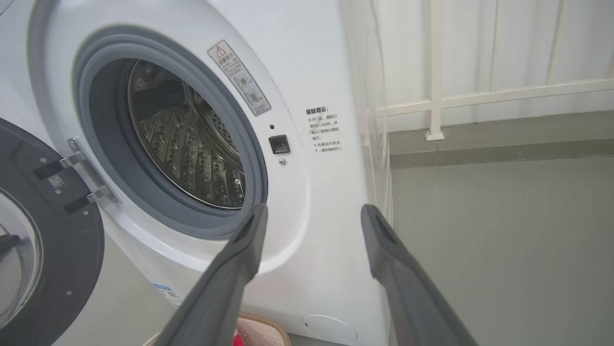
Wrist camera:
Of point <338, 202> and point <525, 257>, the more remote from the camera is point <525, 257>.
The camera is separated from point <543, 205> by 64.2 cm.
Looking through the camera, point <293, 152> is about 27.6 cm away.
